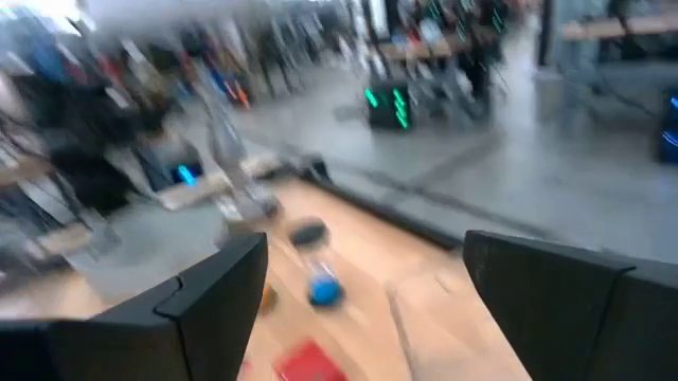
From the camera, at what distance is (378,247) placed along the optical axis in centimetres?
50.3

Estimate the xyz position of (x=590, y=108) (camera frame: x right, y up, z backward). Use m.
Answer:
(2.040, 0.659, -2.750)

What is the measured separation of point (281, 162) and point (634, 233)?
69.97 inches

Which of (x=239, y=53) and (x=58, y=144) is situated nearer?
(x=58, y=144)

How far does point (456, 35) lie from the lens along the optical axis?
10.265 feet

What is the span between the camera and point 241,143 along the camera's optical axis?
62.7 centimetres

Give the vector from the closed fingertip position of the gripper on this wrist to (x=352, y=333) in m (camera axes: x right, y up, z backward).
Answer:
(0.005, -0.136, -0.262)

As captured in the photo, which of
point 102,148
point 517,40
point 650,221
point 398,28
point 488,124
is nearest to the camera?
point 102,148

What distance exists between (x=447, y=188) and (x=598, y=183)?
2.904ft

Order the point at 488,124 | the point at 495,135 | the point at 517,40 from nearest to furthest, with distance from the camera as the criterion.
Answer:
1. the point at 495,135
2. the point at 488,124
3. the point at 517,40

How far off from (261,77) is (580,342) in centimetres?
556.9

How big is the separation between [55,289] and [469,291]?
63.9 cm

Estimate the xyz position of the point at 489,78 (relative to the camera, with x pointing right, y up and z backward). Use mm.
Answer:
(1463, 1069, -3290)

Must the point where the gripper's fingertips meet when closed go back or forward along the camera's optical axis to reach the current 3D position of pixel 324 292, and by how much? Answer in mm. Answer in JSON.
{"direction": "forward", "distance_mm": 308}

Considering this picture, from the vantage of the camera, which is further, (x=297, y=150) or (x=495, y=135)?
(x=297, y=150)

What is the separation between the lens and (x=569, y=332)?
66 millimetres

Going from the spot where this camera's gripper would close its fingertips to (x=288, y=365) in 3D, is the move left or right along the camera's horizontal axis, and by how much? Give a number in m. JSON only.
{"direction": "left", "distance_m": 0.056}

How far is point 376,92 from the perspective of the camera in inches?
140.58

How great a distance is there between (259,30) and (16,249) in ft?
16.111

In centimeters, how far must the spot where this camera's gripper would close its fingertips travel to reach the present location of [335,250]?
41.5

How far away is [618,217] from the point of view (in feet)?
5.800

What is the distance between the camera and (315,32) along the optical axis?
15.965 feet

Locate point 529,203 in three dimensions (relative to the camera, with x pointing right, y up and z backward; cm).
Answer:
(113.8, -8.0, -203.6)

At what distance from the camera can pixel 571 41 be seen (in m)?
2.485

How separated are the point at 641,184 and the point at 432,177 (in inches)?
48.03

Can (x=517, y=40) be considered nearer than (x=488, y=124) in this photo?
No

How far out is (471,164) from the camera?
8.738 feet
